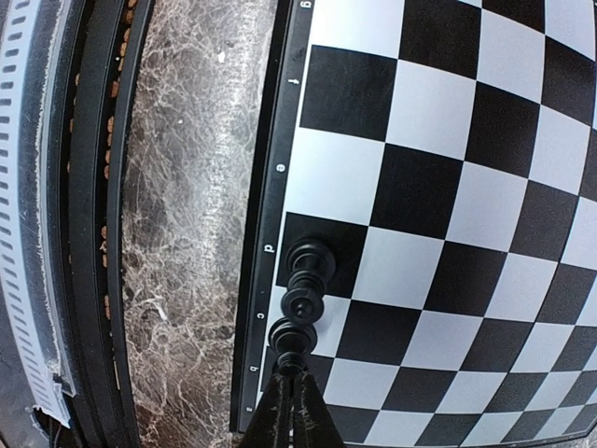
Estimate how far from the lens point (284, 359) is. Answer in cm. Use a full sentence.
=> Point (284, 359) has a depth from the camera of 10.4 cm.
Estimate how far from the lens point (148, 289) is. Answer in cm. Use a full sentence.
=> Looking through the camera, point (148, 289) is about 15.8 cm away.
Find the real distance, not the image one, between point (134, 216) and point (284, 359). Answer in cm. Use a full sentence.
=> The distance of point (134, 216) from point (284, 359) is about 10.1 cm.
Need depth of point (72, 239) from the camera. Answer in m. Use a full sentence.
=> Relative to the camera, point (72, 239) sits at a depth of 0.157 m.
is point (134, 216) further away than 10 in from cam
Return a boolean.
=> False
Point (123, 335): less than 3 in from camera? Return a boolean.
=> False
